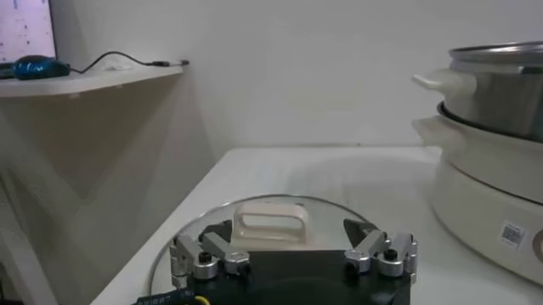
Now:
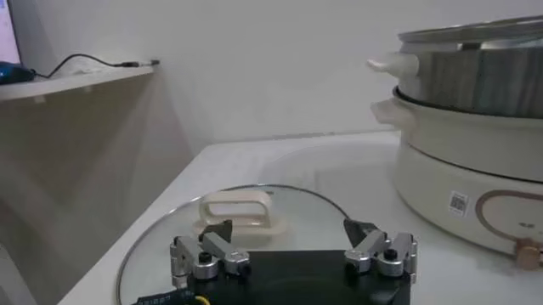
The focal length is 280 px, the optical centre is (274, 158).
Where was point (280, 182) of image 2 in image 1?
[309, 193]
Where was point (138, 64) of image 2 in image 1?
[169, 64]
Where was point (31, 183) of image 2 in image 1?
[57, 174]
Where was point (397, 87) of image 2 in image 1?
[442, 105]
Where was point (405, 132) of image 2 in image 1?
[448, 151]
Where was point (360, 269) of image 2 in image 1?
on the gripper
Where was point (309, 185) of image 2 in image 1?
[339, 199]
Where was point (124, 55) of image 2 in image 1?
[155, 54]
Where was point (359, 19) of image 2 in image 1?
[397, 29]
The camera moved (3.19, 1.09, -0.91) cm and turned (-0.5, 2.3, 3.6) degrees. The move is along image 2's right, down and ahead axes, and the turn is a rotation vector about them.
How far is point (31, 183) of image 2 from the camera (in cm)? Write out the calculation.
Match in image 1: (57, 174)
Lens distortion: small
With the camera's turn undone = (57, 174) rotated by (0.5, -2.3, -3.6) degrees = (40, 186)
Shift in x = 40 - 31 = 9 px, too small to triangulate
Depth by eye ≈ 80.9 cm
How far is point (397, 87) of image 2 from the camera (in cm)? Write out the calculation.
Match in image 1: (442, 105)
Lens distortion: small
With the camera's turn undone = (442, 105) rotated by (0.5, -2.3, -3.6) degrees = (424, 94)
Shift in x = 424 - 397 = 27 px
Pixels from centre = 424 - 274 = 150 px
Depth = (focal length * move right - pixels from centre * move ahead) / shift = (280 * 3.19 - 150 * (-0.91)) / 27 = (893.2 - (-136.5)) / 27 = 1029.7 / 27 = 38.1 cm
